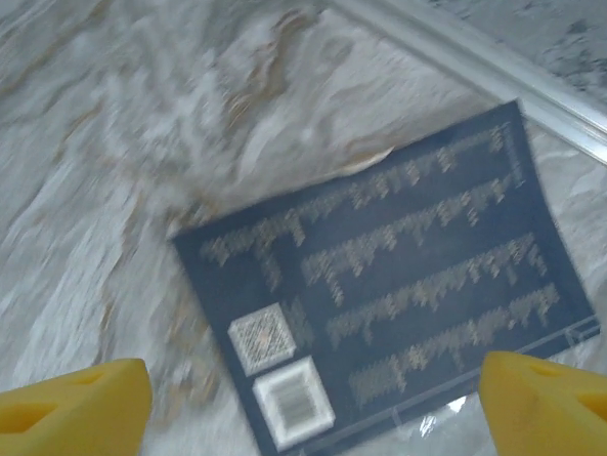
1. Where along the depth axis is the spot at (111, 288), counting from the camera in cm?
20.6
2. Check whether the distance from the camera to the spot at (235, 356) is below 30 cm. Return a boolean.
True
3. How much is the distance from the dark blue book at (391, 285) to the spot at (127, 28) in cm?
19.9
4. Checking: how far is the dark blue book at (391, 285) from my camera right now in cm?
19.9
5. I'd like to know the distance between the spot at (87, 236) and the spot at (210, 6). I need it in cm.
14.2
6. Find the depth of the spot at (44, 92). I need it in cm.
21.5
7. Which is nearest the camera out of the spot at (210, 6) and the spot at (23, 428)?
spot at (23, 428)
